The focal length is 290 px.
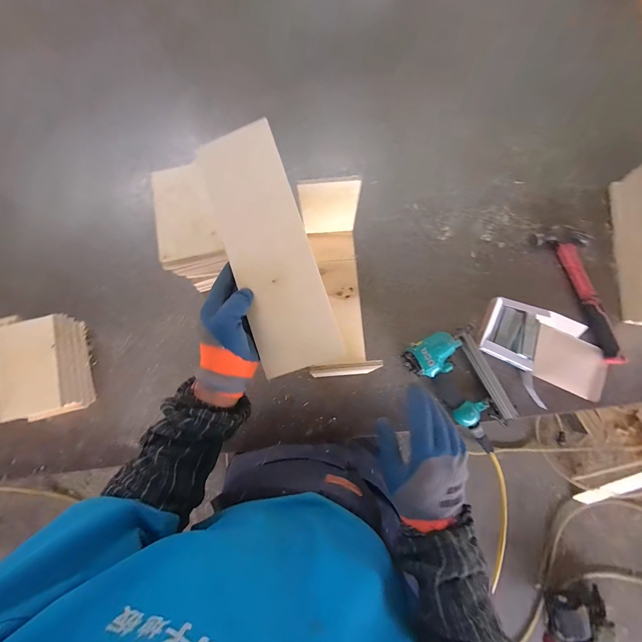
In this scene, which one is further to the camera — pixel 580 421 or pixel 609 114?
pixel 580 421

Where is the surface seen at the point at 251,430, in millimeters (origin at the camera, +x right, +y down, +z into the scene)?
(-151, 240, 622)

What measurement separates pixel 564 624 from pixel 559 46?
2.021 metres

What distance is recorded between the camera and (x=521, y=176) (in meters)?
0.731

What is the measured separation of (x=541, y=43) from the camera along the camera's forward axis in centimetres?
84.5

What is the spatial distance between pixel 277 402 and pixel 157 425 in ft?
0.995

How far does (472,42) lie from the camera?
34.55 inches

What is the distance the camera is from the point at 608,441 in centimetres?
129.0

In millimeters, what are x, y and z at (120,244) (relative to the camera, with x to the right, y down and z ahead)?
(-519, -198, 736)

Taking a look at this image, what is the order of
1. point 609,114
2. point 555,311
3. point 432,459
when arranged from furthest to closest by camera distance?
1. point 609,114
2. point 555,311
3. point 432,459

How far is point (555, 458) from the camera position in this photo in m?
1.326

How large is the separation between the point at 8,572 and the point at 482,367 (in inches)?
27.63

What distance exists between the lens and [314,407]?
62.8 cm

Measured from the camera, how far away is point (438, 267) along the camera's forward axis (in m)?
0.684

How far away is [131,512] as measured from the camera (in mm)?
298

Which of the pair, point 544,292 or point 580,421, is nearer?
point 544,292

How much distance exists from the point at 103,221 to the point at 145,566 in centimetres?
78.9

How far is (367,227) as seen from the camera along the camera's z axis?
2.291 feet

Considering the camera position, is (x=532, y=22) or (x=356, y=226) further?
(x=532, y=22)

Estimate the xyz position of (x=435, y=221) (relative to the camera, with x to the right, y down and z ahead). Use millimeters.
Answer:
(281, -244, 700)

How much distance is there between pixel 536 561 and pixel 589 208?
1.471 meters

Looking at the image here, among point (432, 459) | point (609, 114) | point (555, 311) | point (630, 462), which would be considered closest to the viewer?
point (432, 459)

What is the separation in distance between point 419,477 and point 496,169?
77.5 cm
